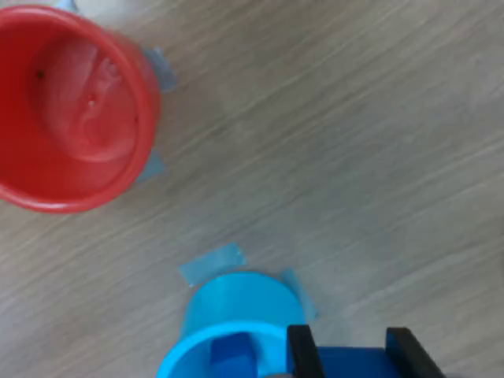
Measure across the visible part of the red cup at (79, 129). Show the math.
Actual size: about 8.8 cm
Endpoints: (79, 16), (79, 211)
Apparent size = 211 - 16 = 195 px
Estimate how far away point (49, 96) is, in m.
0.283
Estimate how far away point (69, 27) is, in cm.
20.4
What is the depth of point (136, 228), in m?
0.318
